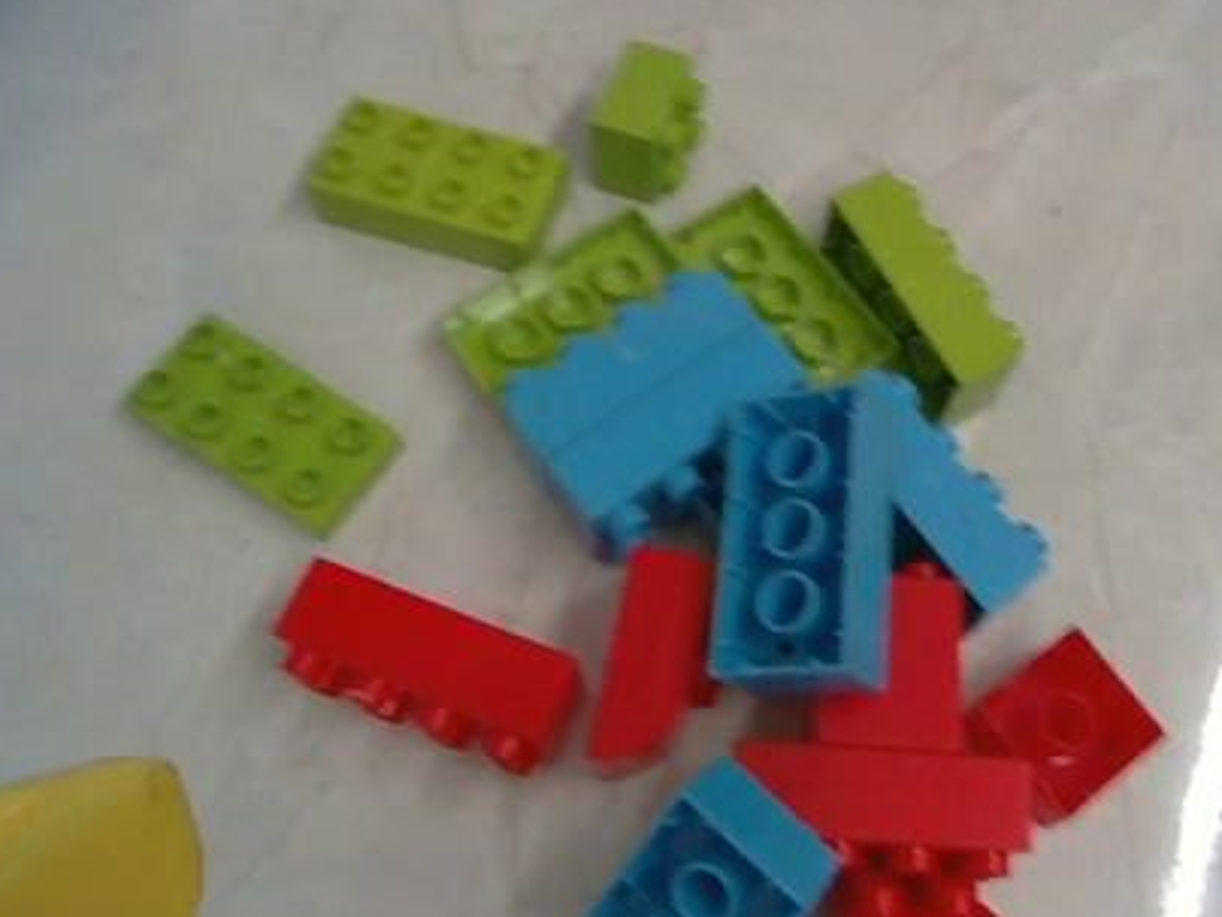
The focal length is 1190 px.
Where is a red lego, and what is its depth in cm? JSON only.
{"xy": [403, 655], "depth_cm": 25.2}
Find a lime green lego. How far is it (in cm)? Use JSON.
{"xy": [240, 407], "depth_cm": 29.8}
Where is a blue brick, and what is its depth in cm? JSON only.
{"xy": [730, 870], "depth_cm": 22.0}
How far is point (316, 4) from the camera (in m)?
0.37
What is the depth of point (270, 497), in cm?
28.8
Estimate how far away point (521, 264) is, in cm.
32.4
